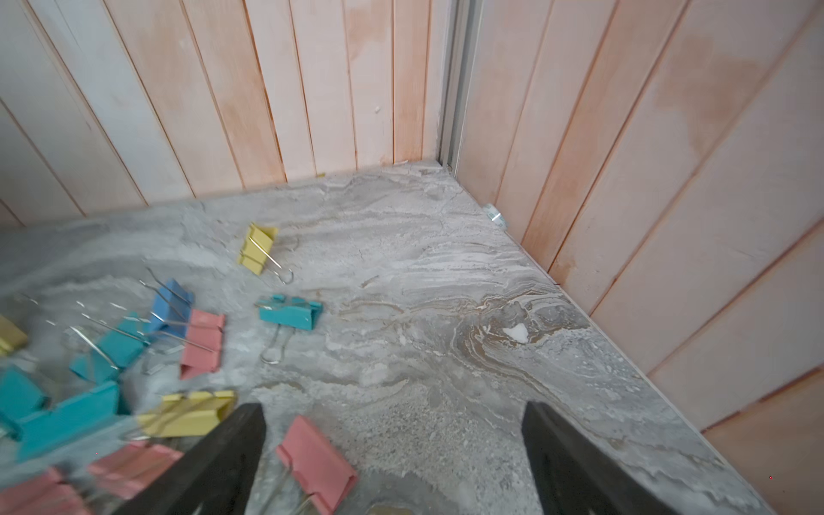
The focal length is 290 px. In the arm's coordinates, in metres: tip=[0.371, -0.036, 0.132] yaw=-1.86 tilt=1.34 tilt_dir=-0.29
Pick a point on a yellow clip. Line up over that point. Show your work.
Yellow clip: at (184, 415)
Where the gripper would land: (400, 511)
Offset right in the picture: about -0.141 m
Offset up in the picture: about 0.040 m
Picture right, in the arm's axes = (cos(yaw), sin(yaw)) = (cos(-1.86), sin(-1.86)) = (-0.285, -0.958)
Picture up, in the arm's axes = (-sin(yaw), cos(yaw)) = (0.958, -0.285)
Move = offset right * picture right + offset up * picture up = -0.141 * (-0.285, -0.958) + 0.040 * (0.958, -0.285) = (0.079, 0.124) m
Target = tip + move = (0.371, -0.036) + (0.079, 0.124) = (0.450, 0.088) m
Distance to move = sqrt(0.079^2 + 0.124^2) = 0.147 m
Lined up to begin with (within 0.02 m)? 0.147 >= 0.02, so no
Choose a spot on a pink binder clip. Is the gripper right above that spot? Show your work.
Pink binder clip: at (127, 471)
Where the gripper would land: (400, 511)
Offset right in the picture: about -0.166 m
Offset up in the picture: about 0.013 m
Picture right, in the arm's axes = (cos(yaw), sin(yaw)) = (cos(-1.86), sin(-1.86)) = (-0.285, -0.958)
Picture up, in the arm's axes = (-sin(yaw), cos(yaw)) = (0.958, -0.285)
Move = offset right * picture right + offset up * picture up = -0.166 * (-0.285, -0.958) + 0.013 * (0.958, -0.285) = (0.060, 0.155) m
Target = tip + move = (0.371, -0.036) + (0.060, 0.155) = (0.431, 0.119) m
Distance to move = sqrt(0.060^2 + 0.155^2) = 0.166 m
Lined up (within 0.02 m)? 0.166 >= 0.02, so no
